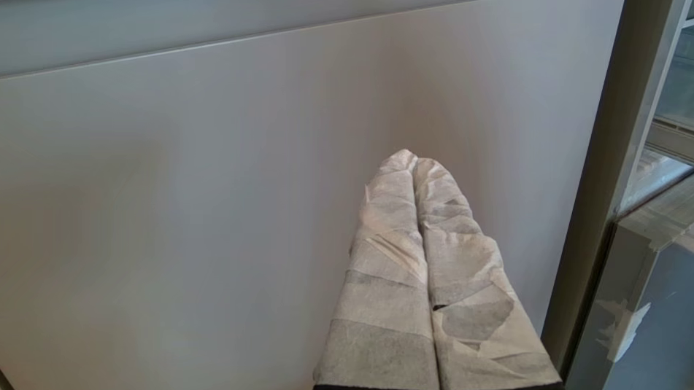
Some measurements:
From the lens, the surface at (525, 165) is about 18 inches away.
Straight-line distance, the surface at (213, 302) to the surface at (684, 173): 26 inches.
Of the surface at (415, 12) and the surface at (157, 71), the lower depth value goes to the surface at (157, 71).
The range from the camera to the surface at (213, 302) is 12 inches.
